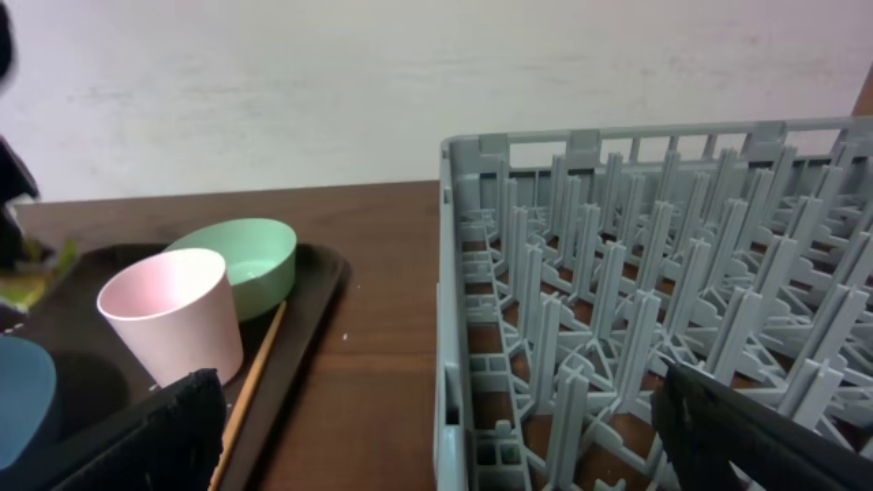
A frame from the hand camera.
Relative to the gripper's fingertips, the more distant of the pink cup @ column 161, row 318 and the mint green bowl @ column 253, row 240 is the mint green bowl.
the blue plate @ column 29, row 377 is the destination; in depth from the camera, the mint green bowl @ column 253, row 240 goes closer
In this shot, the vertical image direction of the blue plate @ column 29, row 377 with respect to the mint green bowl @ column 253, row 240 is down.
